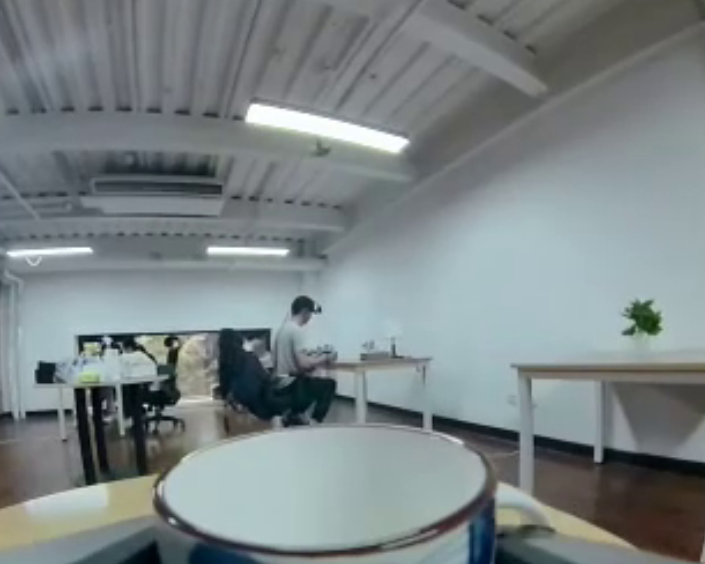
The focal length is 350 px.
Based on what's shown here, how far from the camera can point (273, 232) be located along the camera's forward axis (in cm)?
584.4

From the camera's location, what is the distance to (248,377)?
8.686 ft

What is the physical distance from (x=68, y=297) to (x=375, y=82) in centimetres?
529.0

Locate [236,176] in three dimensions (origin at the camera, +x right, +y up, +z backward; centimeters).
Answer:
(-140.4, 132.8, -421.5)

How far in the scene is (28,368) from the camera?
4.136 meters

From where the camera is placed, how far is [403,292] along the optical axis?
4343mm

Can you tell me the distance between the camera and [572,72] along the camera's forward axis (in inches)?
90.72

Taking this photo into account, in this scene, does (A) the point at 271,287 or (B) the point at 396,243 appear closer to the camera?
(B) the point at 396,243

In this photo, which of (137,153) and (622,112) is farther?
(137,153)

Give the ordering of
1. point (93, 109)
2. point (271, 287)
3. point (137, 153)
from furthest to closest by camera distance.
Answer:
point (271, 287)
point (137, 153)
point (93, 109)

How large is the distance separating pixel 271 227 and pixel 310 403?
11.247 feet

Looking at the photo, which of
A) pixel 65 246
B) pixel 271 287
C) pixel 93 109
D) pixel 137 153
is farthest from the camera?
pixel 271 287

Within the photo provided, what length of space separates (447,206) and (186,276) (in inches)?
162.55

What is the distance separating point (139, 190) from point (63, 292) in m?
2.729

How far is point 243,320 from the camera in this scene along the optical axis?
5.667 metres

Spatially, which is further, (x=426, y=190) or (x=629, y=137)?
(x=426, y=190)

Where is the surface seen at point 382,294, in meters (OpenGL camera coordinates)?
(0.408, -0.166, -4.764)

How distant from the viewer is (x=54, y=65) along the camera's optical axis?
1.916 meters

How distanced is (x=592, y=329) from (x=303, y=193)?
152.50 inches

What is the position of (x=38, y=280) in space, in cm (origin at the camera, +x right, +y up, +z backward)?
(-493.5, 20.9, -440.3)

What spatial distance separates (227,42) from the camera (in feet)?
7.284

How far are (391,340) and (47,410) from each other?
5460mm

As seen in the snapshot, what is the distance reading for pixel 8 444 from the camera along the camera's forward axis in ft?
8.279
